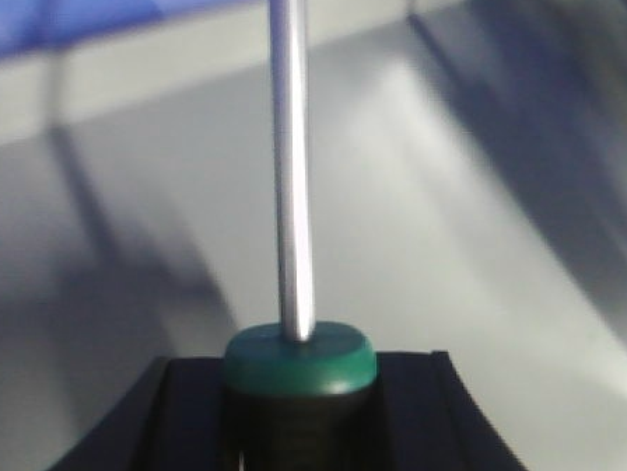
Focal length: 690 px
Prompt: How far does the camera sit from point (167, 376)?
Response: roughly 10.5 centimetres

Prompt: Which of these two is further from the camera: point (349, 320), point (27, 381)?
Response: point (349, 320)

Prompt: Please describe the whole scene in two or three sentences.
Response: A tool with a straight metal shaft rises from a green and black handle, with black parts on either side of it at the bottom of the view. Behind it is a blurred grey surface with shadows and bright reflections. A pale strip and a blue area appear along the upper left.

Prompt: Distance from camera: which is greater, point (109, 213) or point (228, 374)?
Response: point (109, 213)

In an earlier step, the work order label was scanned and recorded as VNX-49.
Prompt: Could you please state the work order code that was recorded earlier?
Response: The recorded work order code was VNX-49.

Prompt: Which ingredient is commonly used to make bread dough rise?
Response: Yeast

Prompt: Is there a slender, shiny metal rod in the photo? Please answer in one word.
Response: Yes

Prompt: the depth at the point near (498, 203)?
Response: roughly 23.2 centimetres

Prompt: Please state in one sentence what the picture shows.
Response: The picture shows a tool with a metal shaft and a green and black handle, seen close up against a blurred grey surface.

